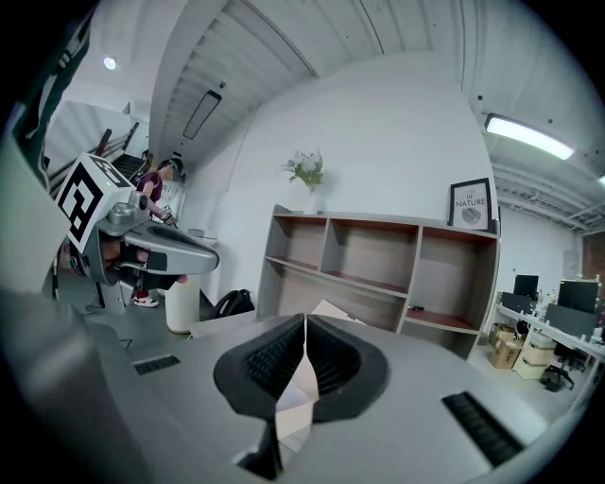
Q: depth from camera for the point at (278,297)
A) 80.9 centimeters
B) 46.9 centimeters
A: A) 80.9 centimeters
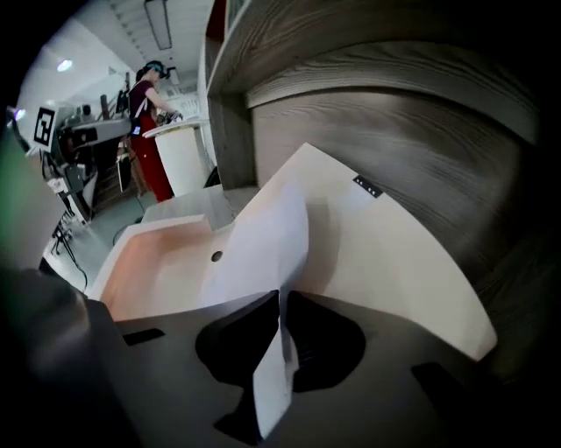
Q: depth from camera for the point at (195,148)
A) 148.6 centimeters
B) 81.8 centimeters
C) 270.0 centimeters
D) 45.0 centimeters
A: B) 81.8 centimeters
